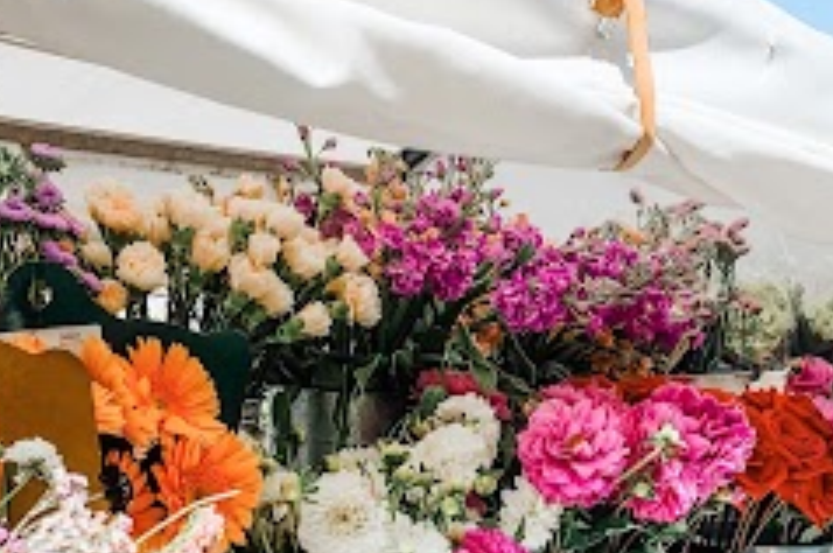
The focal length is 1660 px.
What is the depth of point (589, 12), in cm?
161.6
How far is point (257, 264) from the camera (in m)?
1.80
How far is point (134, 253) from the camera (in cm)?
174.5
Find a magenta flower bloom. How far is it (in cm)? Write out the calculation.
Location: (684, 453)
Edge pixels: (642, 519), (719, 397)
Size in the image = √((719 − 642)² + (519 − 397)²) = 144 px
Actual size ≈ 15.5 cm
Distance from the camera = focal length × actual size / size in the image = 1660 × 15.5 / 144 = 178.7 cm
